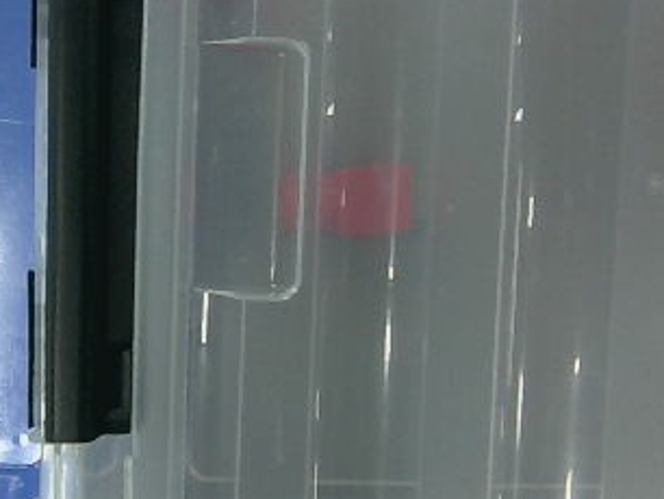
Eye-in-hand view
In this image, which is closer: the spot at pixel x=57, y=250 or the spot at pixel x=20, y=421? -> spot at pixel x=57, y=250
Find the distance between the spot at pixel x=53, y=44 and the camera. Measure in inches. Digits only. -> 12.3
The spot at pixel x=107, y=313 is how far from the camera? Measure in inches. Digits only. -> 12.8
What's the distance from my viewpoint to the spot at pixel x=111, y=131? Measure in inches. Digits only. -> 12.7
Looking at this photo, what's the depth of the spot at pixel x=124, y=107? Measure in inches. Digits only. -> 12.7
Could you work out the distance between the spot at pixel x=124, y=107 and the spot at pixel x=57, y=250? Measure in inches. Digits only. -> 2.0
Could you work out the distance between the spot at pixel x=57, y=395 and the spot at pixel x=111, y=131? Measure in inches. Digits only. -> 3.5
